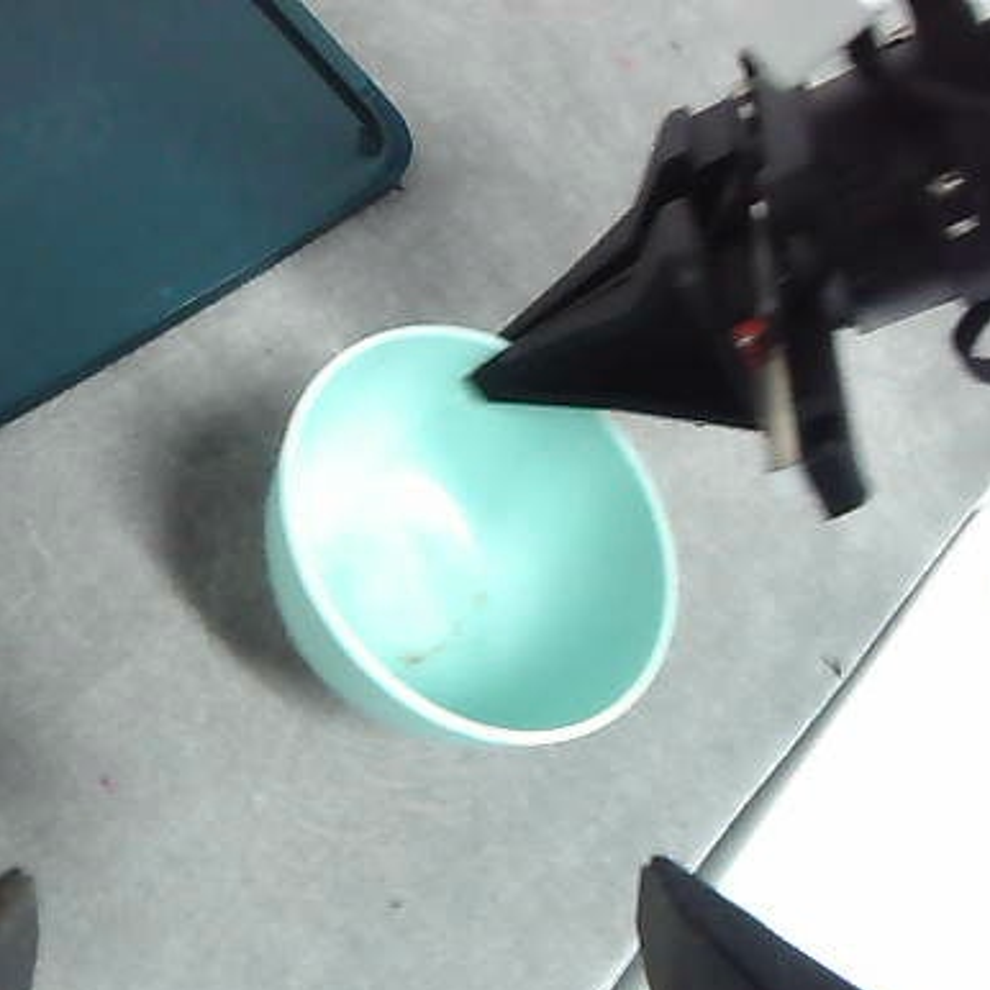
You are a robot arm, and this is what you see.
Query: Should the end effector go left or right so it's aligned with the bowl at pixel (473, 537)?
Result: Looks like right.
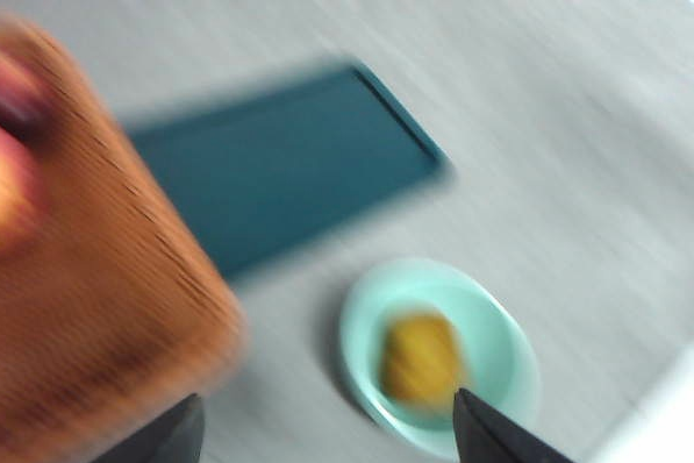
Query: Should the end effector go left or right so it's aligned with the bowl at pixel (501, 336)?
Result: Looks like right.
